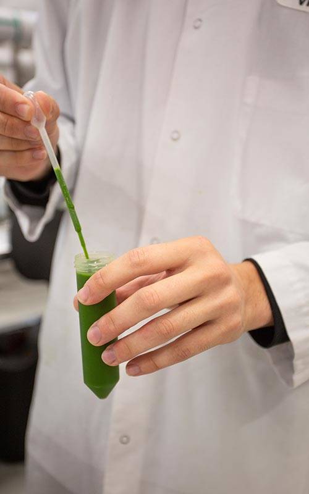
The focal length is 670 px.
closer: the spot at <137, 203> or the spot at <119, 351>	the spot at <119, 351>
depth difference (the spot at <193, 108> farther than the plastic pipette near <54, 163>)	11.8 centimetres
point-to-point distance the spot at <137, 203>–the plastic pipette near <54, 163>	16.8 centimetres
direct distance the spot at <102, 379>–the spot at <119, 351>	5.0 centimetres
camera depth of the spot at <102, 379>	52.0 centimetres
